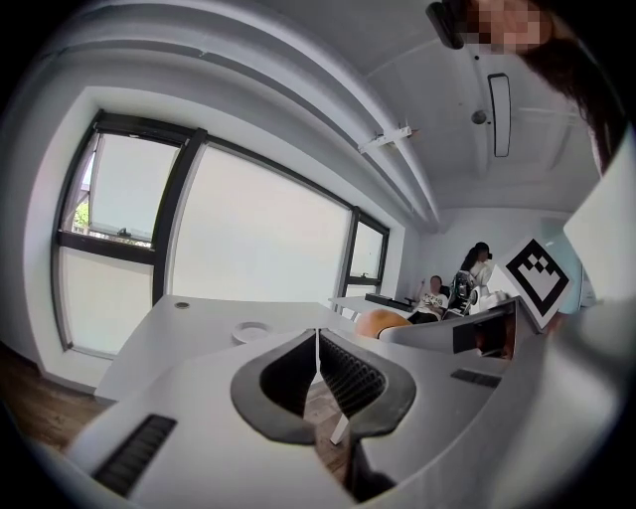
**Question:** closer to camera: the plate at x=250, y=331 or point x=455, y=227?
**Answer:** the plate at x=250, y=331

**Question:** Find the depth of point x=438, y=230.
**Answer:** about 2.33m

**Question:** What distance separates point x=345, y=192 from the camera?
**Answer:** about 1.40m

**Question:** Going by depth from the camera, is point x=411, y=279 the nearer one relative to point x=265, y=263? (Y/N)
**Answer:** N

